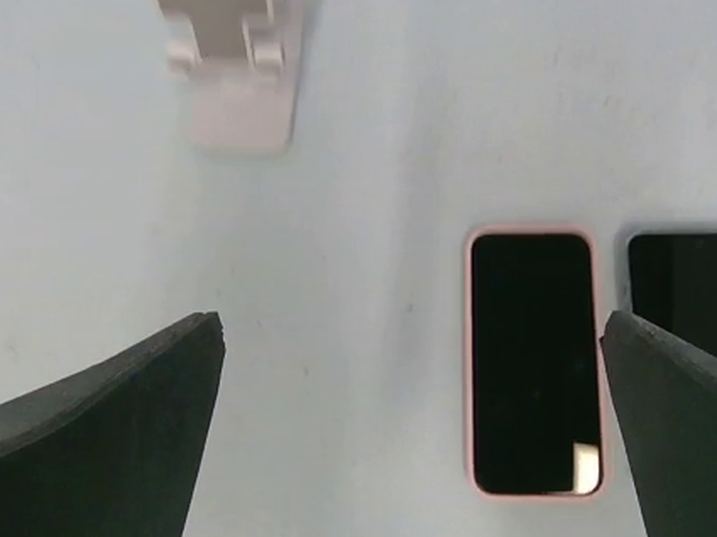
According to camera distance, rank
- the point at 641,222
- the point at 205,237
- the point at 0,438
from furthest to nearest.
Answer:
1. the point at 205,237
2. the point at 641,222
3. the point at 0,438

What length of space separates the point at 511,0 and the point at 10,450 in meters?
0.410

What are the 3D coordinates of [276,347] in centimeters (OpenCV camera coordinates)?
(-4.6, 4.5, 38.7)

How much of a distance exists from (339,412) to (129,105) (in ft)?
0.766

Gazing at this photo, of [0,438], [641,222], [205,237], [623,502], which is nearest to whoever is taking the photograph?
[0,438]

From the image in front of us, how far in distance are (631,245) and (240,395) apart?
239 millimetres

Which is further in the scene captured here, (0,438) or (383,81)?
(383,81)

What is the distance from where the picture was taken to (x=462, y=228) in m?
0.388

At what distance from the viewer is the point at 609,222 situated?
1.244 ft

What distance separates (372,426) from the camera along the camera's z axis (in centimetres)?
37.2

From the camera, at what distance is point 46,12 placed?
1.470 ft

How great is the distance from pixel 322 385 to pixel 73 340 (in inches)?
5.87

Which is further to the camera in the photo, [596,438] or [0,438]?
[596,438]

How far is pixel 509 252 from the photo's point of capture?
1.241 feet

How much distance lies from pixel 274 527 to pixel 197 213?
186 mm

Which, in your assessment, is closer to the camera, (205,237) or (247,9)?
(247,9)

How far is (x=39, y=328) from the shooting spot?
15.93 inches

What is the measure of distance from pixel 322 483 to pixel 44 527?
29.8cm

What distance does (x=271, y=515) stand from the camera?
0.369 meters

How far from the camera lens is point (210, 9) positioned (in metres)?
0.355

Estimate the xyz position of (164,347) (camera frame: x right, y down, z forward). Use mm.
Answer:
(-35, 14, 123)

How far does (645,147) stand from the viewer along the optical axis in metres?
0.386

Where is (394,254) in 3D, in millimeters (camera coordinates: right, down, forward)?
(22, -9, 390)
